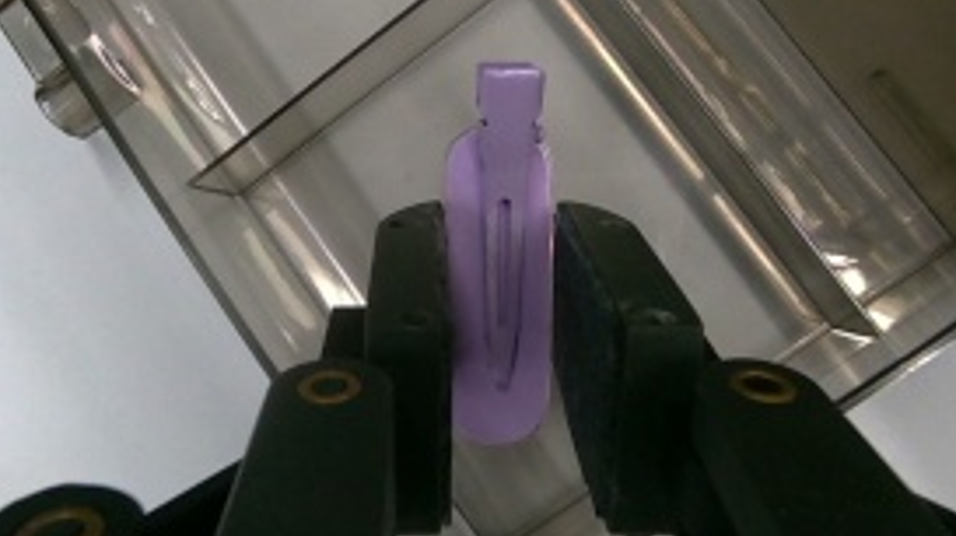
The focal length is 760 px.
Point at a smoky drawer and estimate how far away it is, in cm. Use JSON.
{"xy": [677, 33], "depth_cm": 11.9}
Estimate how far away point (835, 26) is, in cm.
11.5
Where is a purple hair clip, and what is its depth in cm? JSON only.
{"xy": [502, 243], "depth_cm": 8.9}
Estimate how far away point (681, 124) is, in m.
0.118
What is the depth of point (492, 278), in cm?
9.0
